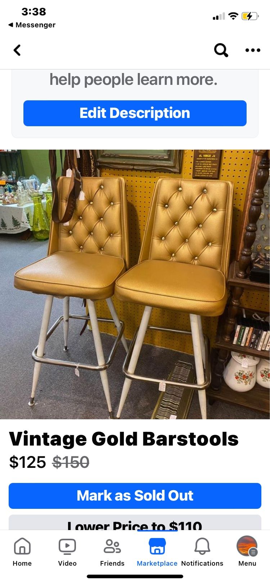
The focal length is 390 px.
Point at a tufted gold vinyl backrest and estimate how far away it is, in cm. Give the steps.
Position in the image: (189, 222)
Opposite edges: (141, 261), (229, 181)
Size in the image = √((229 - 141)² + (261 - 181)²) = 119 px
True size ≈ 54.2 cm
Depth = focal length × true size / size in the image = 390 × 54.2 / 119 = 177.6 cm
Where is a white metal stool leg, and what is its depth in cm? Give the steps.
Position in the image: (99, 351)
Opposite edges: (90, 300), (111, 417)
Size in the image = √((111 - 90)² + (417 - 300)²) = 119 px
True size ≈ 51.5 cm
Depth = focal length × true size / size in the image = 390 × 51.5 / 119 = 168.8 cm
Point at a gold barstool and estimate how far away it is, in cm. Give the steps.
Position in the image: (181, 267)
Opposite edges: (118, 416), (196, 181)
Size in the image = √((196 - 118)² + (416 - 181)²) = 248 px
True size ≈ 110.1 cm
Depth = focal length × true size / size in the image = 390 × 110.1 / 248 = 173.1 cm
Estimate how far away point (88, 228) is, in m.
1.958
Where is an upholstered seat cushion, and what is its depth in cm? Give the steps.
Position in the image: (175, 287)
Opposite edges: (117, 279), (226, 293)
Size in the image = √((226 - 117)² + (293 - 279)²) = 110 px
True size ≈ 42.4 cm
Depth = focal length × true size / size in the image = 390 × 42.4 / 110 = 150.3 cm
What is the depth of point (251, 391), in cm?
187.9
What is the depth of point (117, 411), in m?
1.908
